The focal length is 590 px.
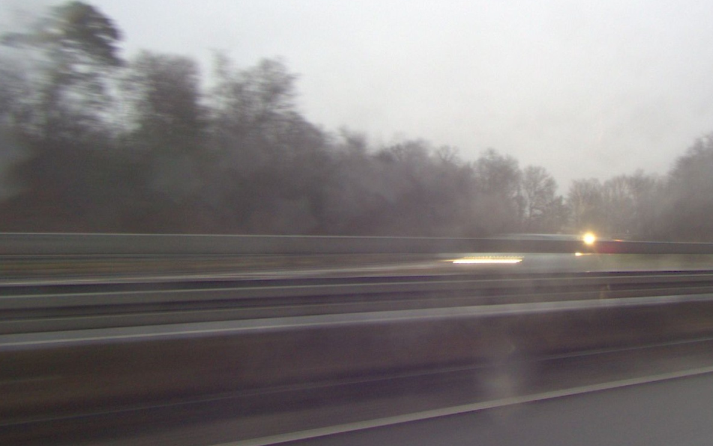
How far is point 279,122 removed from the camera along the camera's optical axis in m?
42.3

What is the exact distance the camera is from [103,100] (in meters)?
51.8

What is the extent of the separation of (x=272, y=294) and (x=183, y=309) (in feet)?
2.89

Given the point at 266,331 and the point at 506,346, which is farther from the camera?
the point at 266,331

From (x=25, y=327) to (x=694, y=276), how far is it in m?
9.03

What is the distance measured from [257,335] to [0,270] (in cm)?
264

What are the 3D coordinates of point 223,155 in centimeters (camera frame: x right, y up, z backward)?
(-783, 385, -3687)

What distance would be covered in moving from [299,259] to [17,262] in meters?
2.55

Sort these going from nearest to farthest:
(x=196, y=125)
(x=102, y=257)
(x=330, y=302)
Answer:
1. (x=102, y=257)
2. (x=330, y=302)
3. (x=196, y=125)

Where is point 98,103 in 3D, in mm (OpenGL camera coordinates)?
(-20680, 9245, -51251)

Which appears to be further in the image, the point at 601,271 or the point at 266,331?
the point at 601,271

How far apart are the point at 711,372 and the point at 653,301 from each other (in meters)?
4.24

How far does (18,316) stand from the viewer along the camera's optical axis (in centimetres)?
542

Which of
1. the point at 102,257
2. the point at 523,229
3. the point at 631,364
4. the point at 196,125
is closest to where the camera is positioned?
the point at 102,257

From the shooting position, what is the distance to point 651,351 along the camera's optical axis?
288 inches

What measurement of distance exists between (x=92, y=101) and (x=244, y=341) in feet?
163

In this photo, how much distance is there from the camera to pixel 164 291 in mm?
5881

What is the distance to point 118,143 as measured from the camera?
117 feet

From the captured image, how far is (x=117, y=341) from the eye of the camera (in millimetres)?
6411

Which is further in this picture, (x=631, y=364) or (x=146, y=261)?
(x=631, y=364)

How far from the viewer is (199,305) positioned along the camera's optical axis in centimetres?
599

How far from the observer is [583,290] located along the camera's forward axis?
8.01 m

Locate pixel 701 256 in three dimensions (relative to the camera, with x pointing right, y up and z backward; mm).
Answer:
(6086, -556, -9747)
